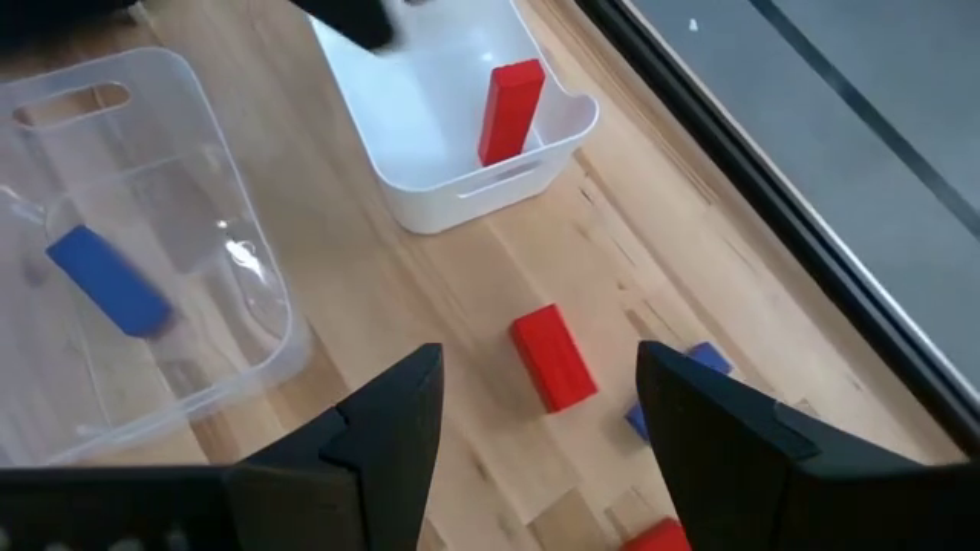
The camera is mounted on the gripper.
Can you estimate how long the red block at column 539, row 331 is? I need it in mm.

approx. 59 mm

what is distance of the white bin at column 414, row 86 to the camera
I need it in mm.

approx. 381 mm

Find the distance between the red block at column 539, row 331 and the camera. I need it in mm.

approx. 304 mm

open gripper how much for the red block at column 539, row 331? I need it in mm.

approx. 32 mm

